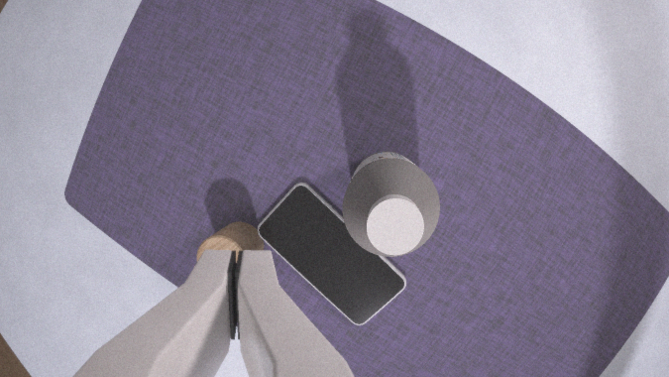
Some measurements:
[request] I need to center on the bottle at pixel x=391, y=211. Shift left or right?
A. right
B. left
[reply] A.
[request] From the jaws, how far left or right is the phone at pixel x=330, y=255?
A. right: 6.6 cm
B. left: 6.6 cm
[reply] A.
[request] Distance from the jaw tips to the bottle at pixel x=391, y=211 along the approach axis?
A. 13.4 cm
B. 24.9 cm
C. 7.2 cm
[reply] C.
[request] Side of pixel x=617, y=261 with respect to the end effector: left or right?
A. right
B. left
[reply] A.
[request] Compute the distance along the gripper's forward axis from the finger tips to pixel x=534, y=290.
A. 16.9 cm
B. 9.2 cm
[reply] A.
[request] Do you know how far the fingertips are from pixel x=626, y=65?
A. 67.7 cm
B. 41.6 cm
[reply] B.
